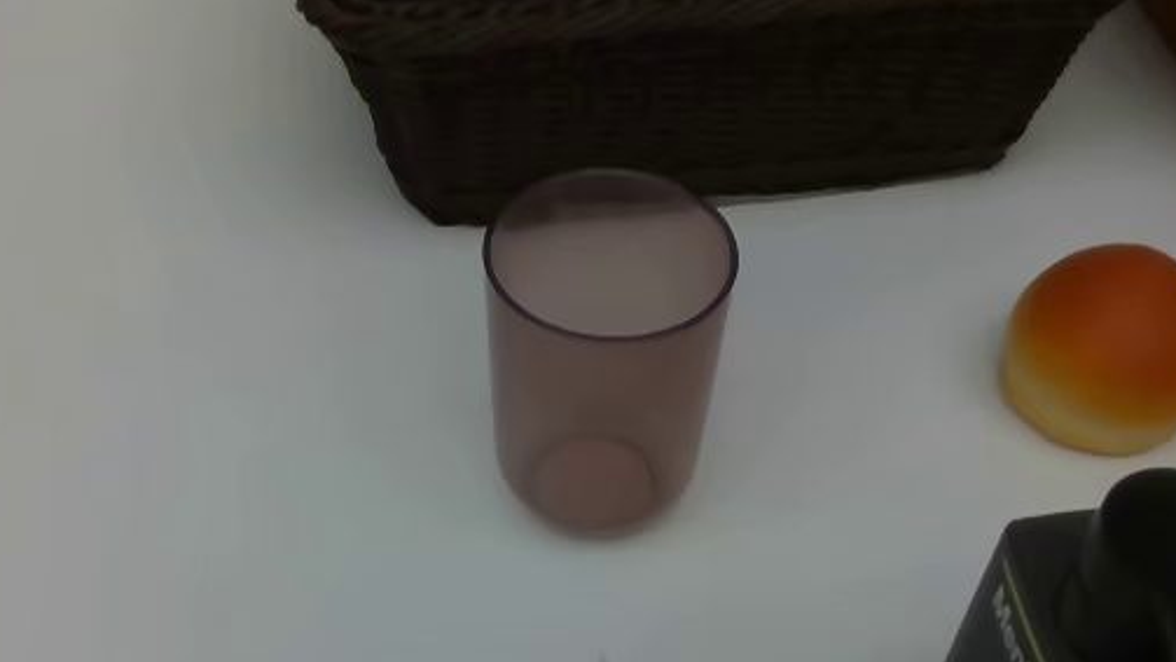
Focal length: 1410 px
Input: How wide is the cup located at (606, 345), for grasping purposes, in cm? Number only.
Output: 6.2
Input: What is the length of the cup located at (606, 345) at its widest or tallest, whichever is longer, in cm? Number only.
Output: 10.6
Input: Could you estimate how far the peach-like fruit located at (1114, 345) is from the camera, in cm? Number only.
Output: 42.9
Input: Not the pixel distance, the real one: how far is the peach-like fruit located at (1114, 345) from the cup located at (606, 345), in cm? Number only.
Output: 17.4
